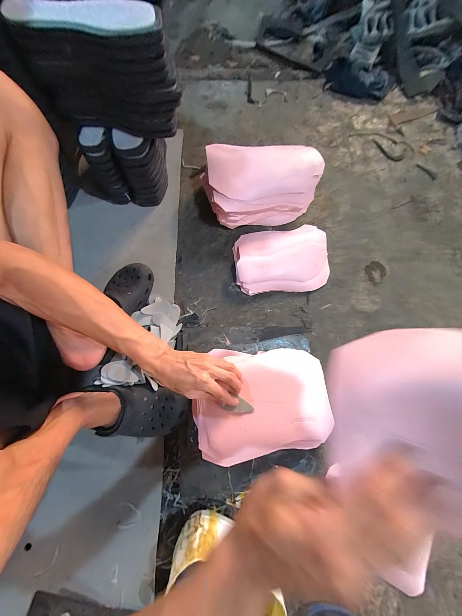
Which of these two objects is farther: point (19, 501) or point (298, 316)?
point (298, 316)

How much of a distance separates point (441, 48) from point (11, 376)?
5.076 feet

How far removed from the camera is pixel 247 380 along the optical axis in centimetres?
41.7

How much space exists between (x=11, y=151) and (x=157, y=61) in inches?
11.14

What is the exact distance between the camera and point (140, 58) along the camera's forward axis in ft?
1.177

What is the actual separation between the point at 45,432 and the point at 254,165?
2.251ft

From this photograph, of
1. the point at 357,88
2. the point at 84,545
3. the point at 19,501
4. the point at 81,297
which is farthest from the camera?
the point at 357,88

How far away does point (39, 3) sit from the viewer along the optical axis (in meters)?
0.337

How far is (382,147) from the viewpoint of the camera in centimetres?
67.9

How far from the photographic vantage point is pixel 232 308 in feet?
1.857

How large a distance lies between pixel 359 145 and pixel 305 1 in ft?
1.942

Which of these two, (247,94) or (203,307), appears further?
(247,94)

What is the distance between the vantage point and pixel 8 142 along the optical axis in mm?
319

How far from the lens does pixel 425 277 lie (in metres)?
0.594

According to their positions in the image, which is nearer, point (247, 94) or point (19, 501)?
point (19, 501)

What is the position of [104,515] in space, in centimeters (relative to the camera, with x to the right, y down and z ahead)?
(-26.2, 43.3, 43.3)

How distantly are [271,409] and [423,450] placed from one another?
27.3 centimetres

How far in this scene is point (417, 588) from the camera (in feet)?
1.399

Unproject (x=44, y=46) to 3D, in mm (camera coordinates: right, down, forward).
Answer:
(-326, -458, 365)

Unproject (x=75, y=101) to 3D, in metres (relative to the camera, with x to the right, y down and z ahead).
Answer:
(-0.326, -0.432, 0.437)

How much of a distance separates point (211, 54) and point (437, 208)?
1008 mm

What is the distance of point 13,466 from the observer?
0.218 metres

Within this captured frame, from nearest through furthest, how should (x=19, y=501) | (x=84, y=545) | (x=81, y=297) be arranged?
(x=19, y=501) < (x=81, y=297) < (x=84, y=545)
